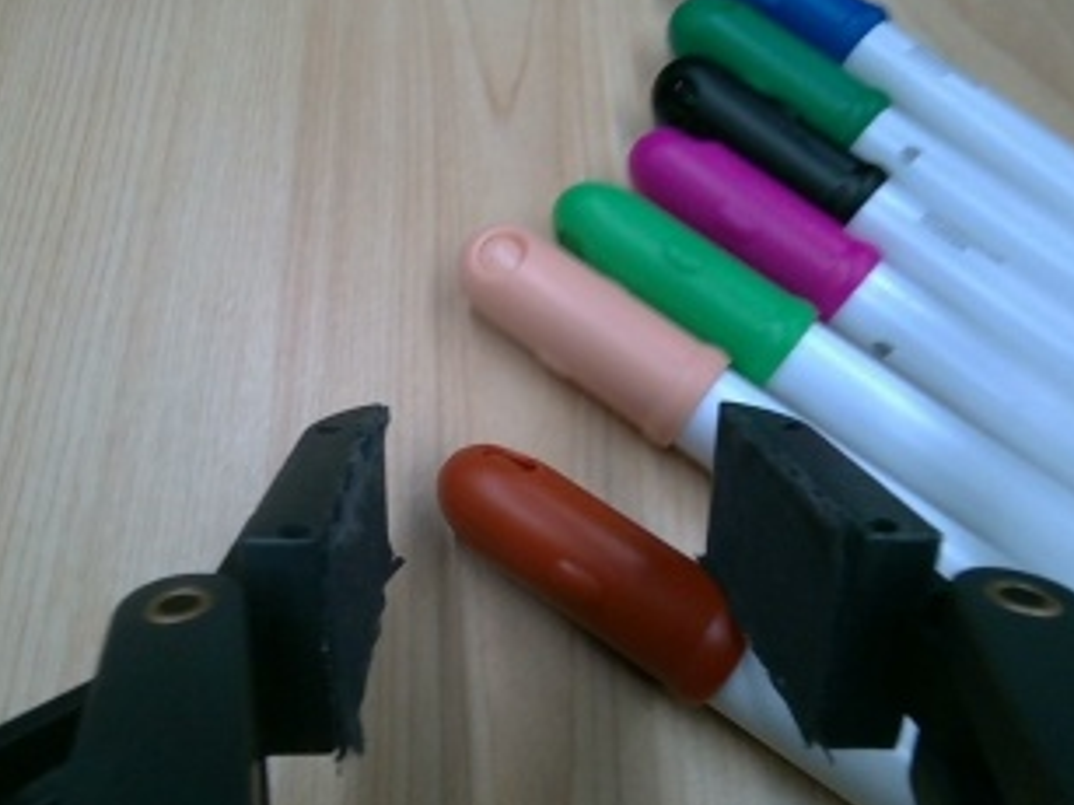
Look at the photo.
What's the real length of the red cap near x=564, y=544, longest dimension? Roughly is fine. 49 mm
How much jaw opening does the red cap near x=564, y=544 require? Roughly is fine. 16 mm
